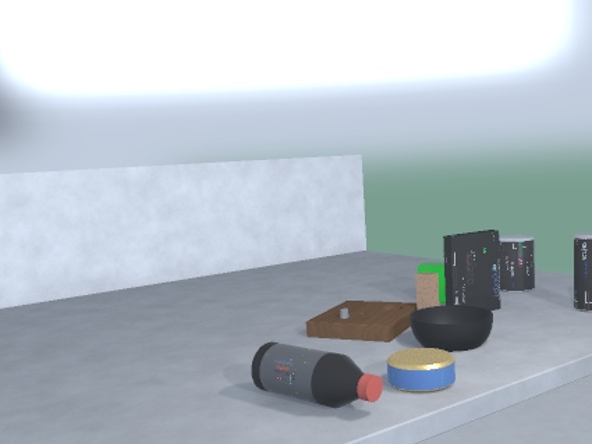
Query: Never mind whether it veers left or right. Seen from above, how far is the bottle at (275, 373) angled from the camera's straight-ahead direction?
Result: 46°
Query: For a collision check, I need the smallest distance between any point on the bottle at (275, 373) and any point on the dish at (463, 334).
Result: 201 mm
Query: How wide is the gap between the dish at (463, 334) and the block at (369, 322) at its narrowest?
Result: 34 mm
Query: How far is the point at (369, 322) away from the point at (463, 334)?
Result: 173 mm
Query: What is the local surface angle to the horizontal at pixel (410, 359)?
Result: 2°
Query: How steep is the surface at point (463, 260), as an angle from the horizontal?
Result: 90°
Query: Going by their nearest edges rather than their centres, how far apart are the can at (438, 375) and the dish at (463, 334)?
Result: 82 mm
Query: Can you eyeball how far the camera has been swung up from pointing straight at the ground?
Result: 85°
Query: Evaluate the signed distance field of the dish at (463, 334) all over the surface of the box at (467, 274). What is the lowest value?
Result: 91 mm
